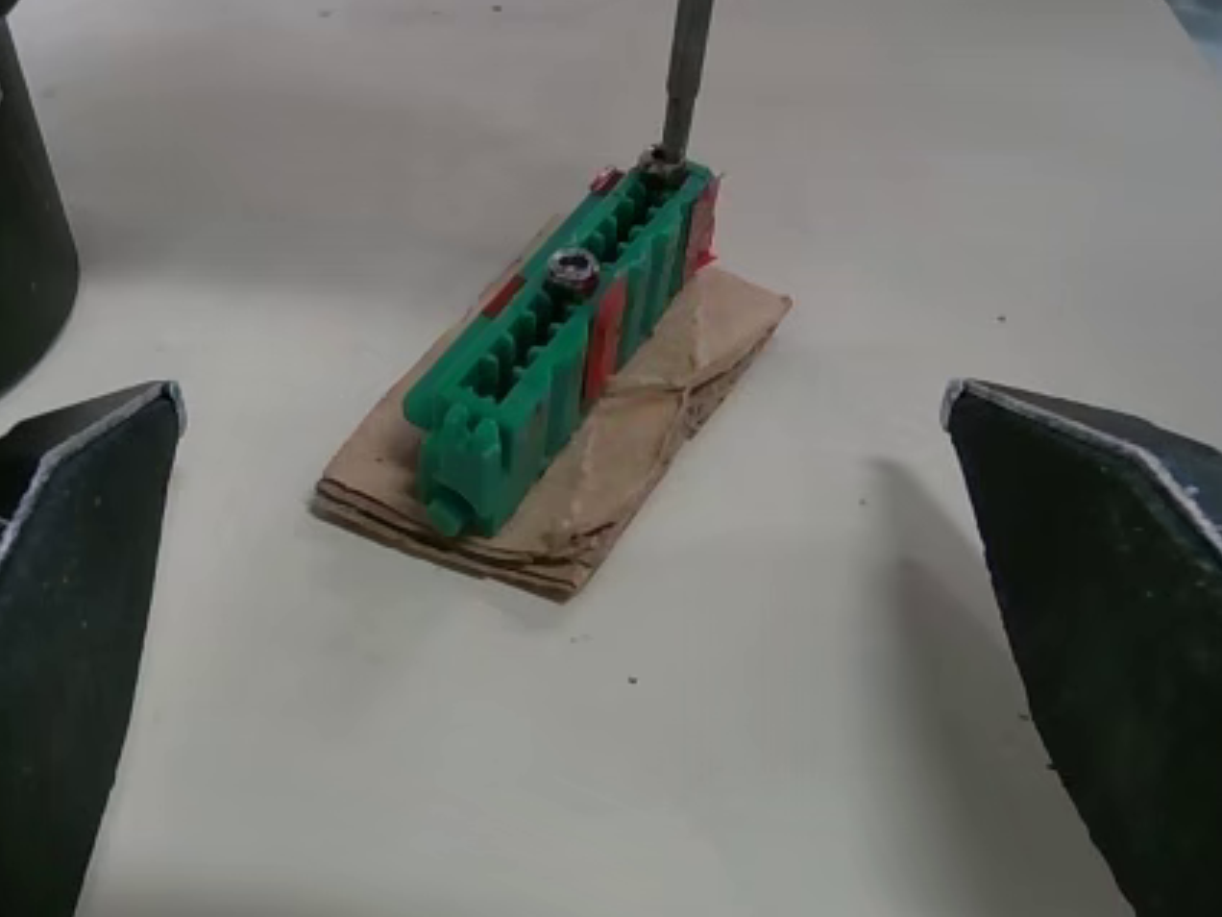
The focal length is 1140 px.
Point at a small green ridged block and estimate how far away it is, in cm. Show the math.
Position in the image: (500, 402)
Edges: (499, 293), (606, 376)
Span in pixels = √((606 − 499)² + (376 − 293)²) = 135 px
True span ≈ 1.3 cm
Distance from the camera = focal length × true span ÷ span in pixels = 1140 × 1.3 ÷ 135 = 11.0 cm
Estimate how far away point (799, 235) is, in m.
0.138
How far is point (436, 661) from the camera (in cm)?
9.6
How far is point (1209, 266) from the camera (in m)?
0.135
